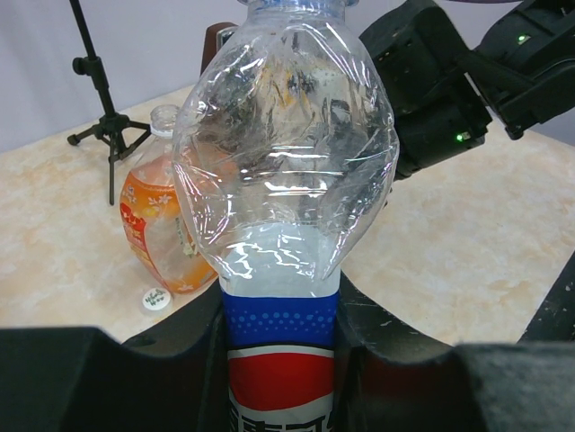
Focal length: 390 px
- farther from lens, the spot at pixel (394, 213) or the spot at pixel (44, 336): the spot at pixel (394, 213)
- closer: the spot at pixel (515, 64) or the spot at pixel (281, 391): the spot at pixel (281, 391)
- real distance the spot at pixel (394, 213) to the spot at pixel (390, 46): 0.301 meters
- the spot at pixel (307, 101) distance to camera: 0.094 meters
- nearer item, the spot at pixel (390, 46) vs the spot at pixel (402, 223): the spot at pixel (390, 46)
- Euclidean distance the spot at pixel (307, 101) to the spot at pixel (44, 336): 0.076 meters
